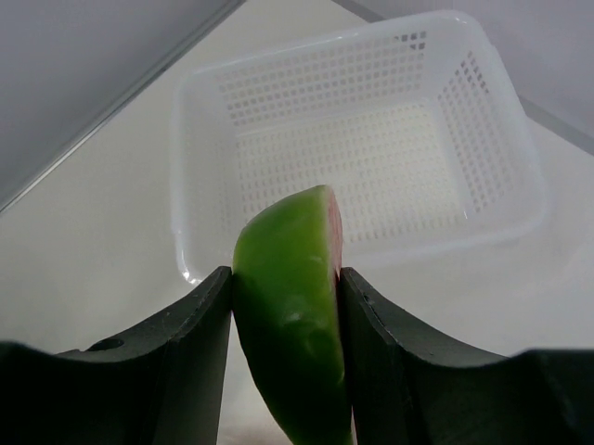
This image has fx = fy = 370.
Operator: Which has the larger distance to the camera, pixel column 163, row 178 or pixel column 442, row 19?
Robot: Between pixel column 163, row 178 and pixel column 442, row 19, the object deeper in the scene is pixel column 163, row 178.
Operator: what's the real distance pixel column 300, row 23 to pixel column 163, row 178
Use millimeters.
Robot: The actual distance between pixel column 300, row 23 and pixel column 163, row 178 is close to 308mm.
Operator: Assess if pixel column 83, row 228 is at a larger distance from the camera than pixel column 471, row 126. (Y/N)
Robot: Y
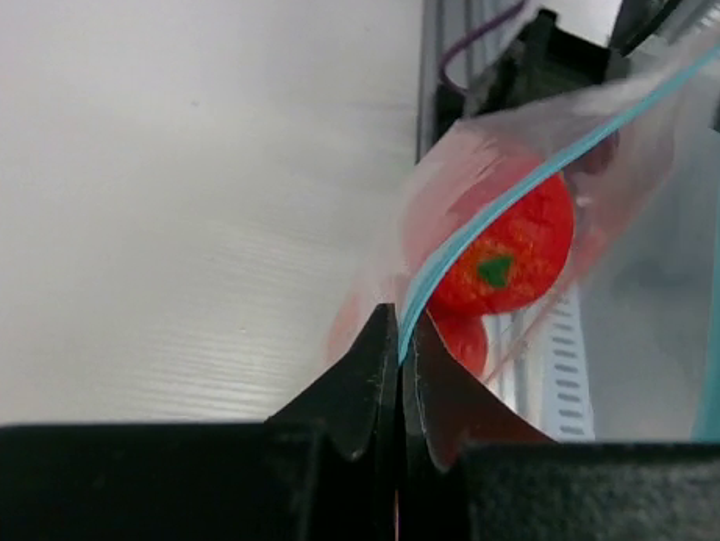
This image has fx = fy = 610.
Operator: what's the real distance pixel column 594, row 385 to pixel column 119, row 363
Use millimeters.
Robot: The actual distance between pixel column 594, row 385 and pixel column 119, row 363 is close to 304mm.
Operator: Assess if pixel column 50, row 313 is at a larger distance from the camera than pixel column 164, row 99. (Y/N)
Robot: N
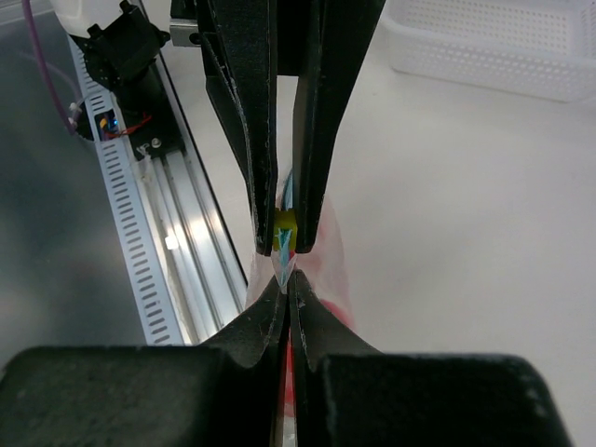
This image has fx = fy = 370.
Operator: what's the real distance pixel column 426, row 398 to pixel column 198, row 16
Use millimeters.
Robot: The actual distance between pixel column 426, row 398 and pixel column 198, row 16 is close to 137mm.
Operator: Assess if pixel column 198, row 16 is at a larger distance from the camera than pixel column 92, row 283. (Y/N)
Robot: N
